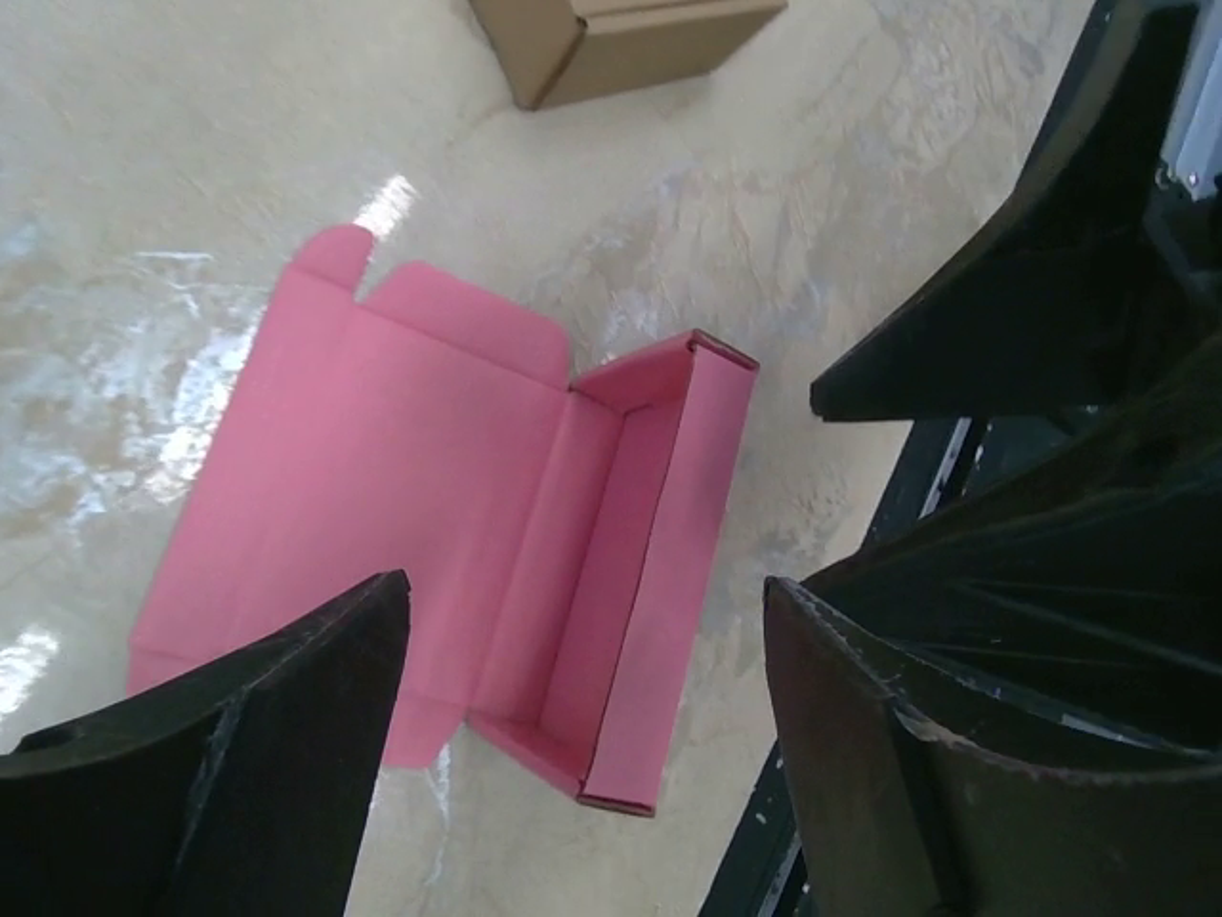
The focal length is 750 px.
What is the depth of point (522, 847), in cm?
25.6
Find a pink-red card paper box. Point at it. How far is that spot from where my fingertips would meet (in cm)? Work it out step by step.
Where the fingertips would meet: at (582, 587), depth ≈ 14.8 cm
Pink-red card paper box: at (409, 428), depth ≈ 25.1 cm
Ahead = object depth − fingertip depth = 25.1 − 14.8 = 10.3 cm
Right of the fingertips ≈ -6.4 cm
Down from the fingertips ≈ -3.6 cm
Distance = √(ahead² + right² + down²) = √(10.3² + (-6.4)² + (-3.6)²) = 12.6 cm
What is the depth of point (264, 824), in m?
0.087
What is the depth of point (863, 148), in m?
0.356
